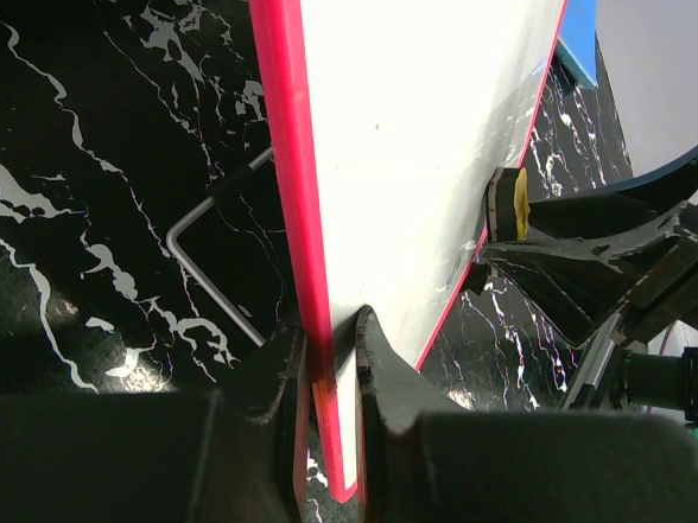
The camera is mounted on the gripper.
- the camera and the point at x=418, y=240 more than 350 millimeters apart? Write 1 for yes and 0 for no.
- 0
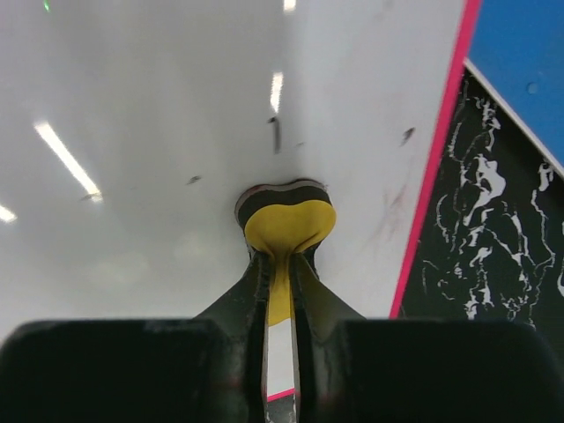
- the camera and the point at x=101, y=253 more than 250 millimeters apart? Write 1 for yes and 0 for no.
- 0
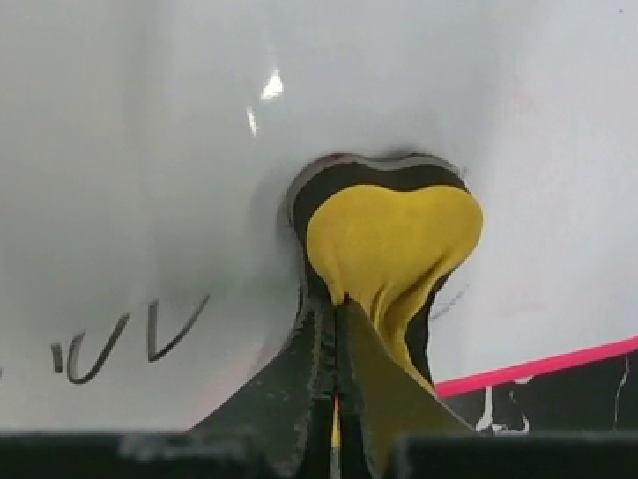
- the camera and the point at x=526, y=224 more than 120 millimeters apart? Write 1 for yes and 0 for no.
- 1
